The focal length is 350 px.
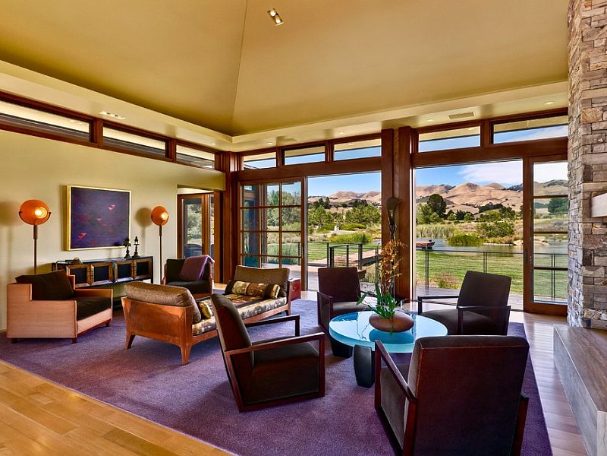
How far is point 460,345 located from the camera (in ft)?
5.24

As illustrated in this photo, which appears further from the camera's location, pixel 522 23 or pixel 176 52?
pixel 176 52

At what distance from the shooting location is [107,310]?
182 inches

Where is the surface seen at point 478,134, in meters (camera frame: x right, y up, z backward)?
(2.85, 1.53, -5.62)

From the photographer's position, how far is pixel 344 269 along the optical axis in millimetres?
4630

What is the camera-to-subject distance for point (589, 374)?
7.47ft

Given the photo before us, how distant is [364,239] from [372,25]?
6.43 meters

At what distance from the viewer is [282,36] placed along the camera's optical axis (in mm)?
4882

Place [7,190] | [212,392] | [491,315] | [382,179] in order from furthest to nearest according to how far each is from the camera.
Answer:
[382,179], [7,190], [491,315], [212,392]

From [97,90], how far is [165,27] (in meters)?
1.36

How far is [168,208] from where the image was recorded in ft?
22.2

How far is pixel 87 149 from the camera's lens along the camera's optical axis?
18.1ft

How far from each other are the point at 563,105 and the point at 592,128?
218 cm

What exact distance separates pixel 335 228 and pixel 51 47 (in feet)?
25.0

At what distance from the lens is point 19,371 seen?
333 centimetres

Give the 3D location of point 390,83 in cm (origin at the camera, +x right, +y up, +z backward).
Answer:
(131, 216, -522)

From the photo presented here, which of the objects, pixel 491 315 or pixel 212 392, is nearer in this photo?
pixel 212 392

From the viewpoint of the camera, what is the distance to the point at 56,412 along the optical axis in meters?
2.60

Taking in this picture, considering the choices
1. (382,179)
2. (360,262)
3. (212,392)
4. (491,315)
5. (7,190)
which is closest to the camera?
(212,392)

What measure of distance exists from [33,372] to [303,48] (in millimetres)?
4912

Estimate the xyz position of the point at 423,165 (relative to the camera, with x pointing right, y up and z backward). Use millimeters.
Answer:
(2058, 1076, -5958)

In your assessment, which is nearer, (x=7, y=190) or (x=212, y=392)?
(x=212, y=392)

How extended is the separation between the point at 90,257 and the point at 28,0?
134 inches
